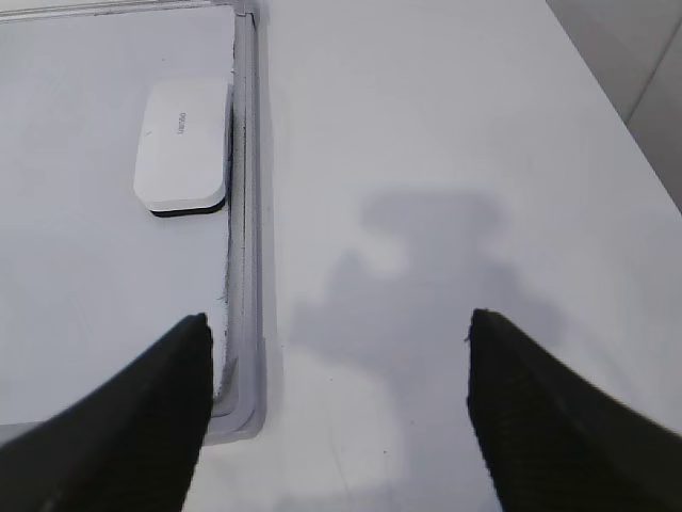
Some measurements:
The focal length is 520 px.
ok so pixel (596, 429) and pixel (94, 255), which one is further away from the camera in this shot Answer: pixel (94, 255)
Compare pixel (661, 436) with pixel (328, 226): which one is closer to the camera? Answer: pixel (661, 436)
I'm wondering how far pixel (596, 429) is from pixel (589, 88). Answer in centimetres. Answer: approximately 46 cm
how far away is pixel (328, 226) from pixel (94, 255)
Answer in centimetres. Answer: approximately 17 cm
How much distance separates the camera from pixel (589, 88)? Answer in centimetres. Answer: approximately 47 cm
